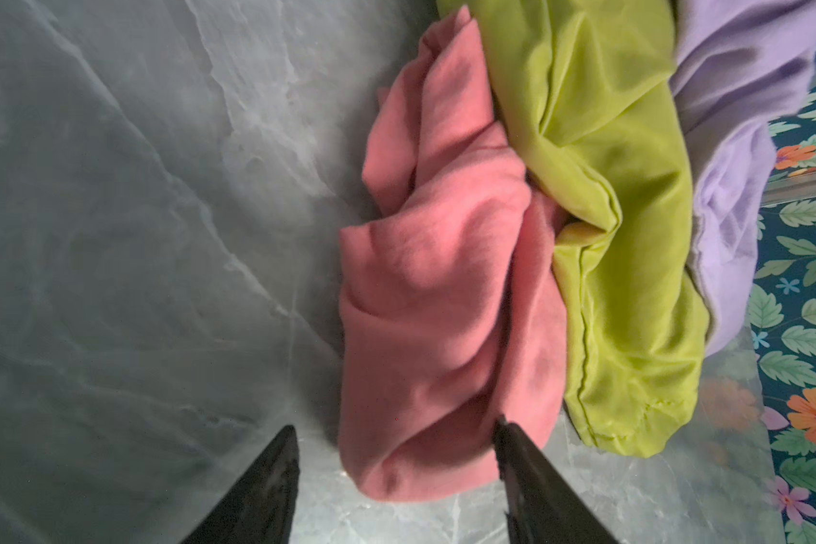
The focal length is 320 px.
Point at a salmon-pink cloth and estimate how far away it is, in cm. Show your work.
Position in the image: (452, 310)
Opposite edges: (452, 493), (454, 14)
Apparent span = sqrt((454 - 452)^2 + (493 - 14)^2) = 479 px
True span: about 15.6 cm
Distance from the camera = focal length * true span / apparent span = 320 * 15.6 / 479 = 10.4 cm
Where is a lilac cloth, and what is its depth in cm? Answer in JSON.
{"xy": [757, 15], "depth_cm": 11.5}
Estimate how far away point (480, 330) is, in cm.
10.0
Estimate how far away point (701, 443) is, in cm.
34.3
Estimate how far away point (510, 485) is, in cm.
8.3
